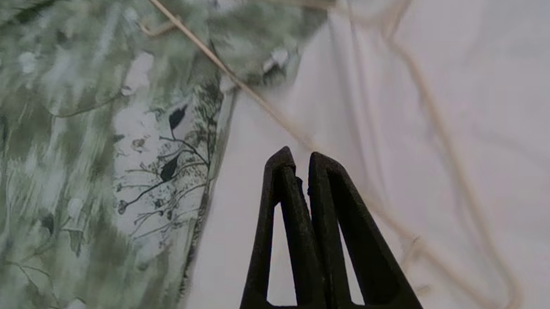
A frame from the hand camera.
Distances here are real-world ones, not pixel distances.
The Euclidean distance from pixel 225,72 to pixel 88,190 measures 14.8 centimetres.
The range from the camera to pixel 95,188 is 37.2 centimetres.
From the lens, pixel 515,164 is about 30.7 centimetres away.
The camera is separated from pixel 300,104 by 35.9 centimetres.
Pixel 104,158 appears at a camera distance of 37.8 centimetres.
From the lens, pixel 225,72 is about 37.9 centimetres away.
